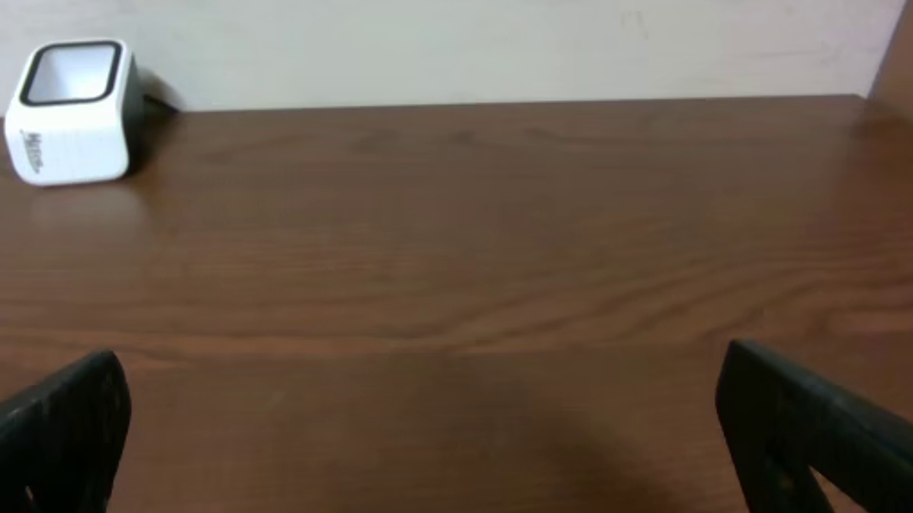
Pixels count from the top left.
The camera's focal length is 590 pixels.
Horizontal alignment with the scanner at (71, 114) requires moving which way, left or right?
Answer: Left
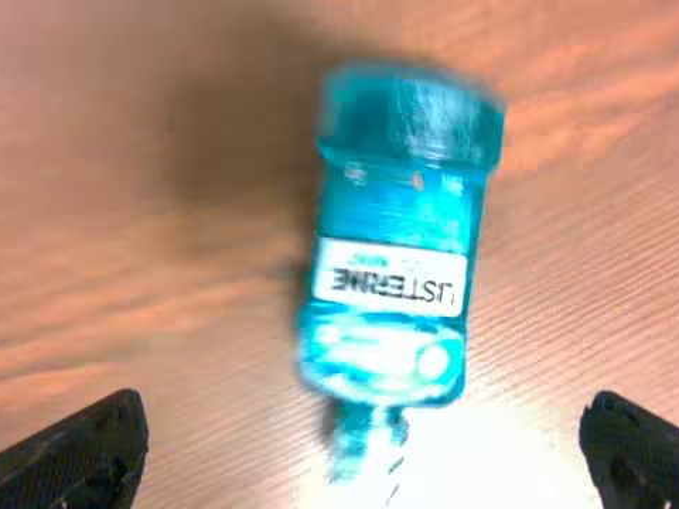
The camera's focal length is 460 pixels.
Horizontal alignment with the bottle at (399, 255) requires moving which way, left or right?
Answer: Right
